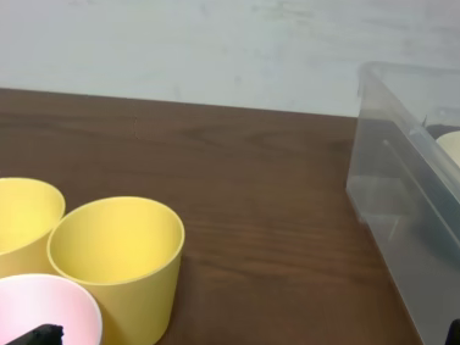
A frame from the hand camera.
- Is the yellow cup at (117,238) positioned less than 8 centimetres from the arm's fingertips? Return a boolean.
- false
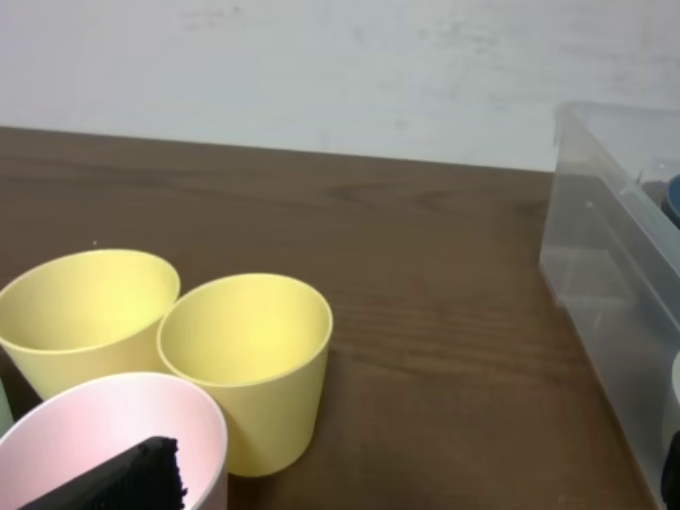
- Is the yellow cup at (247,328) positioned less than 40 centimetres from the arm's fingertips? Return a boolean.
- true
